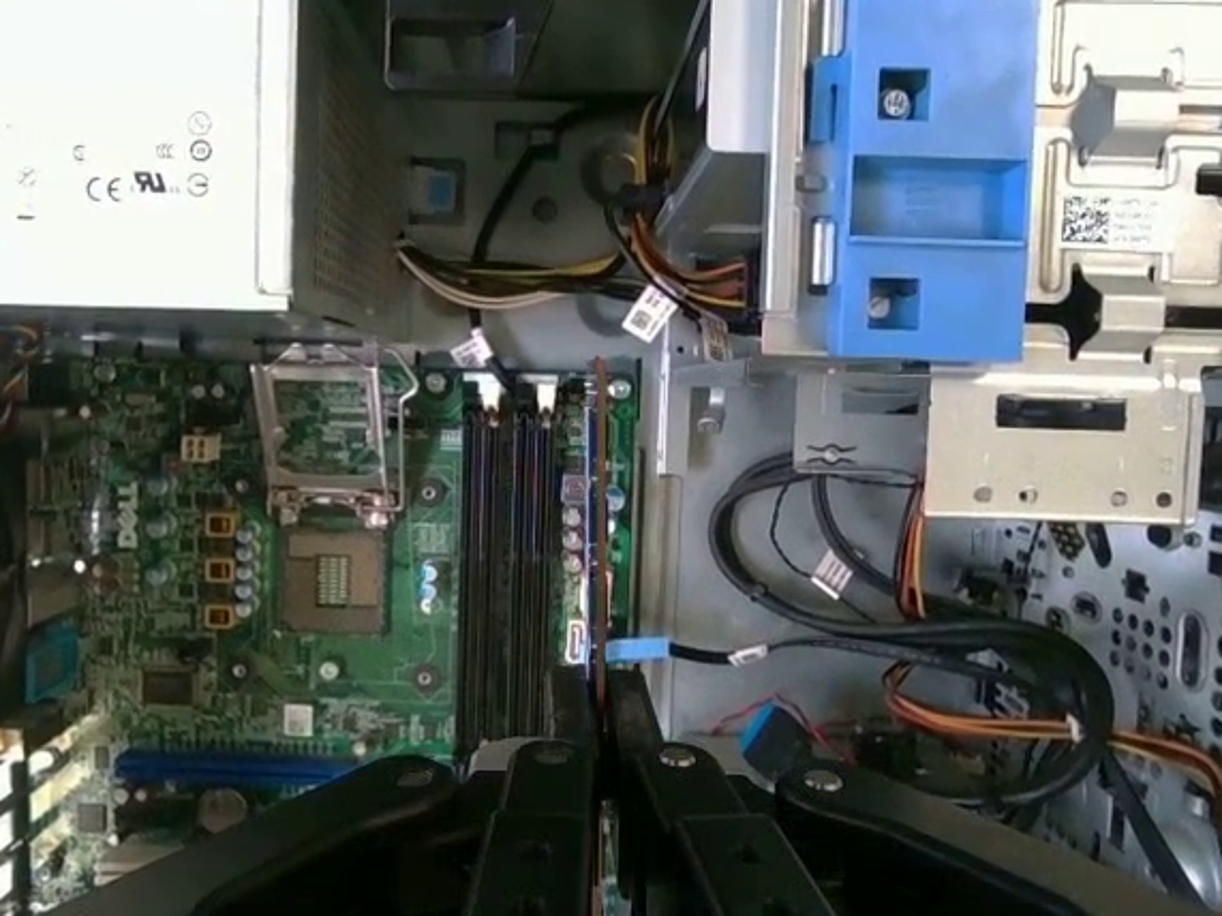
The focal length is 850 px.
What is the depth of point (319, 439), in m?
0.336
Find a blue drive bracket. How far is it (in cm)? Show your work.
Pixel: (925, 101)
Edges: (823, 156), (1030, 166)
Span in the image = sqrt((1030 - 823)^2 + (166 - 156)^2) = 207 px
Physical span: about 4.2 cm
Distance from the camera = focal length * physical span / span in the image = 850 * 4.2 / 207 = 17.2 cm
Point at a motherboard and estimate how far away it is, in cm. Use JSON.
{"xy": [345, 557], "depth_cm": 33.8}
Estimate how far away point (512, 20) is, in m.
0.188
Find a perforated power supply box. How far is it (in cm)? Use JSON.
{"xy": [97, 125], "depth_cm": 18.9}
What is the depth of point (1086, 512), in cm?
18.8
